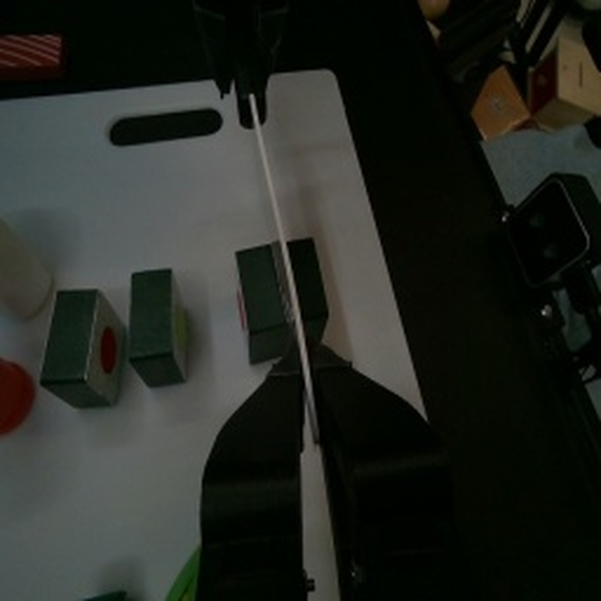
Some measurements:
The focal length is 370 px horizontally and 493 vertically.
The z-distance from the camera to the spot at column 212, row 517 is 0.069 m.
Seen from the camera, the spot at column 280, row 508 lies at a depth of 0.070 m.
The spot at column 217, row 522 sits 0.069 m from the camera.
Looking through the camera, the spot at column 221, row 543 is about 0.069 m away.
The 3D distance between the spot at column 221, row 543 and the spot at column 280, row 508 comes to 0.012 m.
